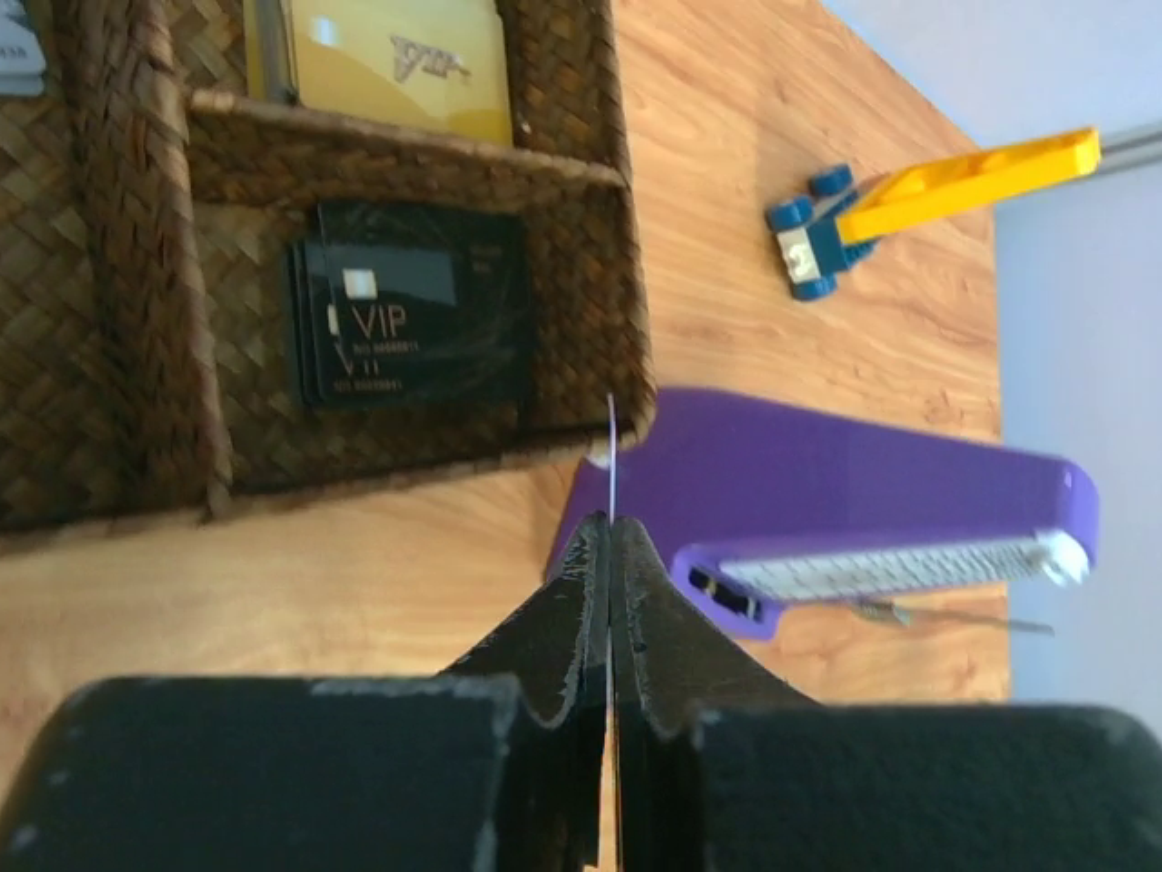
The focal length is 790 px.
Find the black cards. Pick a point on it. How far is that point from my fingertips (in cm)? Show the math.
Where the fingertips would meet: at (611, 535), depth ~ 14.9 cm
Black cards: at (413, 327), depth ~ 27.7 cm
Ahead = object depth - fingertip depth = 27.7 - 14.9 = 12.8 cm
Right of the fingertips ~ -7.1 cm
Down from the fingertips ~ -5.8 cm
Straight-line distance = sqrt(ahead**2 + right**2 + down**2) = sqrt(12.8**2 + (-7.1)**2 + (-5.8)**2) = 15.7 cm
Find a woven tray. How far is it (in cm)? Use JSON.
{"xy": [144, 273], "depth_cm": 19.3}
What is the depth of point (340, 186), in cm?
24.9
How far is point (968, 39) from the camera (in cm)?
60.4
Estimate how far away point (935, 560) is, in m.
0.272
